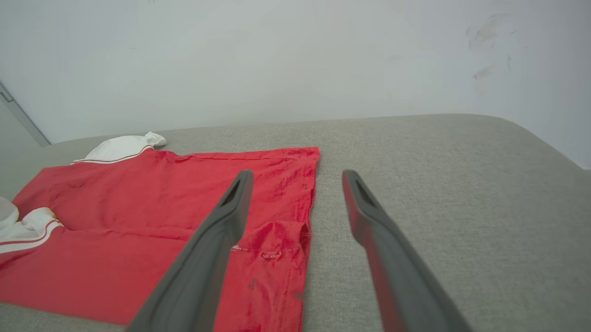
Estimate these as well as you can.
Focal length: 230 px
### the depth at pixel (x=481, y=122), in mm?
389 millimeters

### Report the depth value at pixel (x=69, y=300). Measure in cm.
19.6 centimeters

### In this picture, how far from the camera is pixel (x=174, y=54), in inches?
22.7 inches

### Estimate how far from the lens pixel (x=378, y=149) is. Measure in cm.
32.9 centimeters

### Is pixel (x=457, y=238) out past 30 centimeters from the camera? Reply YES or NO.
NO

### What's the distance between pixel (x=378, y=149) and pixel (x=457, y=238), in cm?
15.5 centimeters

